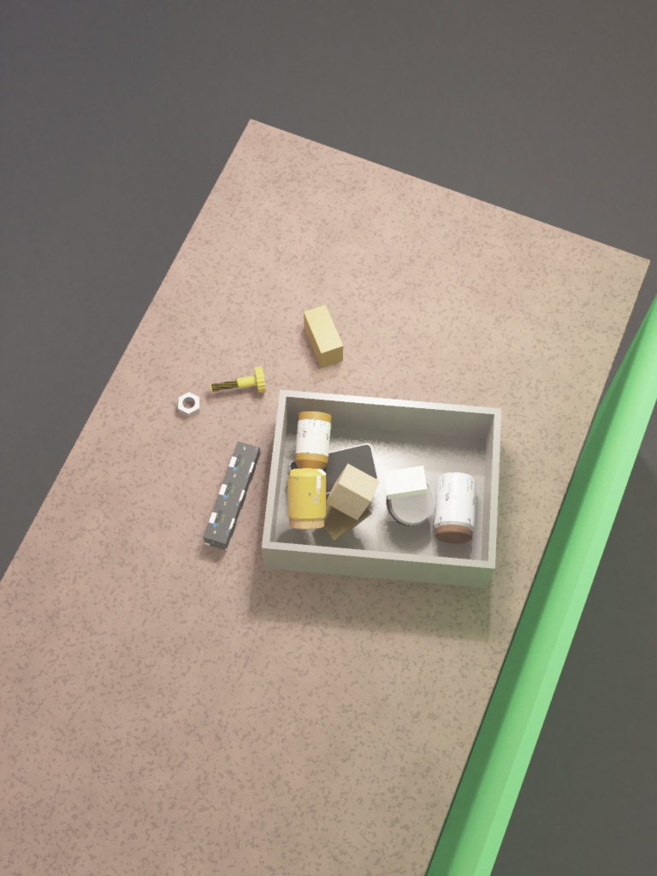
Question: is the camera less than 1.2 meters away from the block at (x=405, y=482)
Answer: nope

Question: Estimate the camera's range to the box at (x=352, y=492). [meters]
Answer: Somewhere near 2.14 meters.

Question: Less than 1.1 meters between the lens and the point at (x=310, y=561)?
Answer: nope

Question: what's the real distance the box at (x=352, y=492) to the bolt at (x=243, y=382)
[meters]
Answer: approx 0.35 meters

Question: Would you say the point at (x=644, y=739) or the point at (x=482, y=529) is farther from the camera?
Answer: The point at (x=644, y=739) is further away.

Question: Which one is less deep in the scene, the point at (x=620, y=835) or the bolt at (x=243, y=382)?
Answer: I'd say the bolt at (x=243, y=382).

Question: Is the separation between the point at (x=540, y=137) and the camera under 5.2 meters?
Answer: yep

